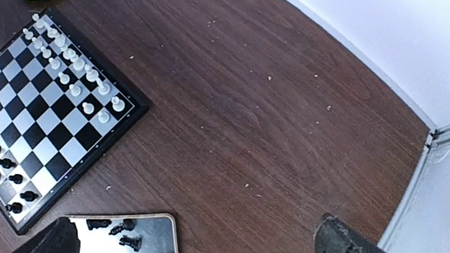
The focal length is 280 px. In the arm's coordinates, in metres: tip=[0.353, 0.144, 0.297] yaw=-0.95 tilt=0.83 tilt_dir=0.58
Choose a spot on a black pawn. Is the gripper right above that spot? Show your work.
Black pawn: at (17, 178)
Where the gripper would land: (185, 211)
Error right in the image: about -0.247 m
Error up in the image: about 0.029 m
Image right, in the arm's axes = (cos(yaw), sin(yaw)) = (cos(-0.95), sin(-0.95)) = (0.582, -0.813)
Image up, in the arm's axes = (-sin(yaw), cos(yaw)) = (0.813, 0.582)
Move = error right * image right + error up * image up = -0.247 * (0.582, -0.813) + 0.029 * (0.813, 0.582) = (-0.120, 0.218) m
Target = tip + move = (0.353, 0.144) + (-0.120, 0.218) = (0.233, 0.362) m
Length of the move = sqrt((-0.120)^2 + 0.218^2) = 0.249 m
Lined up (within 0.02 m)? 0.249 >= 0.02, so no
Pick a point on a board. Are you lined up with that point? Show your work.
Board: at (47, 135)
Where the gripper would land: (185, 211)
Error right in the image: about -0.206 m
Error up in the image: about 0.099 m
Image right, in the arm's axes = (cos(yaw), sin(yaw)) = (cos(-0.95), sin(-0.95)) = (0.582, -0.813)
Image up, in the arm's axes = (-sin(yaw), cos(yaw)) = (0.813, 0.582)
Move = error right * image right + error up * image up = -0.206 * (0.582, -0.813) + 0.099 * (0.813, 0.582) = (-0.039, 0.225) m
Target = tip + move = (0.353, 0.144) + (-0.039, 0.225) = (0.314, 0.369) m
Length of the move = sqrt((-0.039)^2 + 0.225^2) = 0.228 m
Lined up (within 0.02 m)? 0.228 >= 0.02, so no
